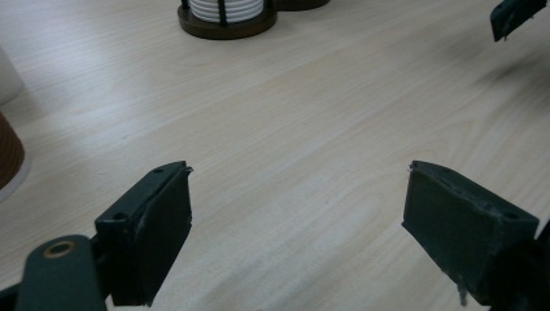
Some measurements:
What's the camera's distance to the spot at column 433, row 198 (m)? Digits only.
0.081

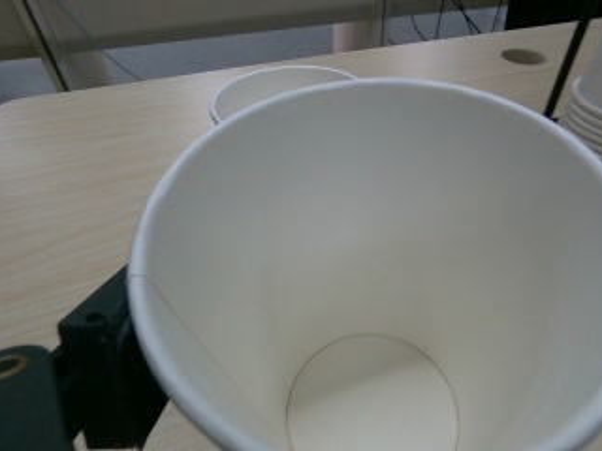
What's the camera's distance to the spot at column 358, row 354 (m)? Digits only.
0.160

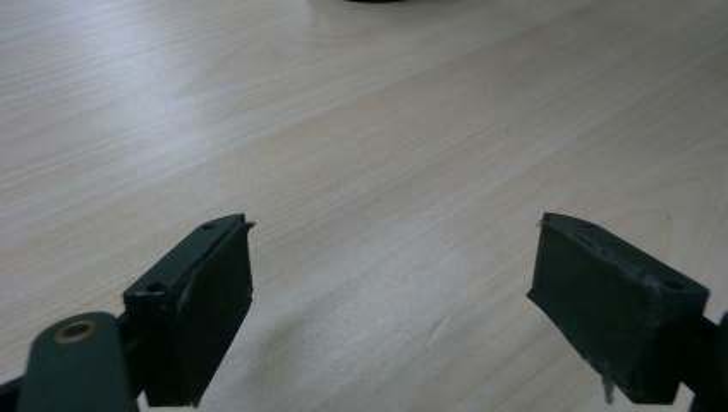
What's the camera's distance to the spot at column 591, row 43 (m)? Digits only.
0.229

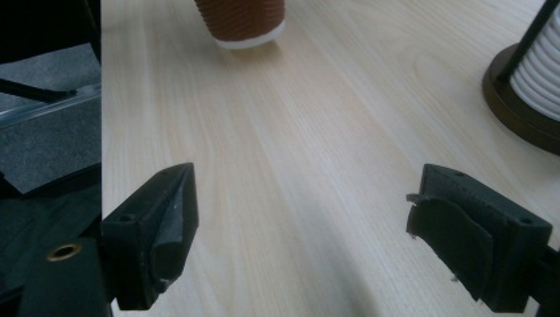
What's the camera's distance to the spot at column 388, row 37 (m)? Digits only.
0.253

